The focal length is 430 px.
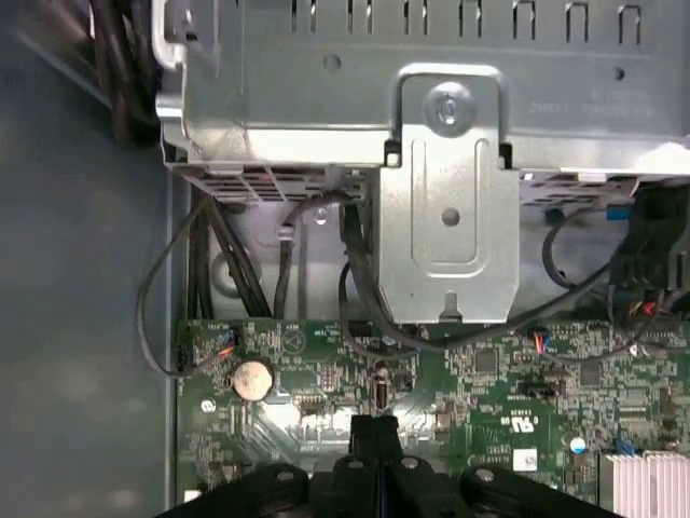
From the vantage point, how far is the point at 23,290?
113 mm

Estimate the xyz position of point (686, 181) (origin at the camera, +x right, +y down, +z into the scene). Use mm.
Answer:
(128, -30, 157)

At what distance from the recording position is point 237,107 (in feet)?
0.465

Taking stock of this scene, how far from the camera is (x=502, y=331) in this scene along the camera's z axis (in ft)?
0.720

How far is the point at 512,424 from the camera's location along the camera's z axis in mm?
228

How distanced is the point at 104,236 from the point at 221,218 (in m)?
0.077

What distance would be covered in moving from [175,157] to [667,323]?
10.03 inches

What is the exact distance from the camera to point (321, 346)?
224 mm

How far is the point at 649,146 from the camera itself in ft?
0.492

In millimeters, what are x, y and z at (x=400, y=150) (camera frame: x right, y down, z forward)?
(20, -39, 147)

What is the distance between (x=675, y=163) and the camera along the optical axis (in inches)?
5.95

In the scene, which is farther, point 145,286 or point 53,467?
point 145,286

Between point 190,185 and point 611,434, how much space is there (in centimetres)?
26.3

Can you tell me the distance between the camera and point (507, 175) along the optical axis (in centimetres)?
14.6

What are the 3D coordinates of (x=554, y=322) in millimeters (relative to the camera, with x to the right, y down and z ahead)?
(115, 32, 231)

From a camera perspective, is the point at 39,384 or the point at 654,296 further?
the point at 654,296

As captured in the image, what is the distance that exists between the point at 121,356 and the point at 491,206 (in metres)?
0.150

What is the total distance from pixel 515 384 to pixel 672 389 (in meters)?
0.087

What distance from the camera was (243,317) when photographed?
0.239 metres

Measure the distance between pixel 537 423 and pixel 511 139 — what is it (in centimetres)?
15.9

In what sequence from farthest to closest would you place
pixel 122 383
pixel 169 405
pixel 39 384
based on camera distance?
pixel 169 405 → pixel 122 383 → pixel 39 384

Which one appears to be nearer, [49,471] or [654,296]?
[49,471]

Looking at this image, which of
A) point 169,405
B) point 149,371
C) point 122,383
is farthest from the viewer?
point 169,405
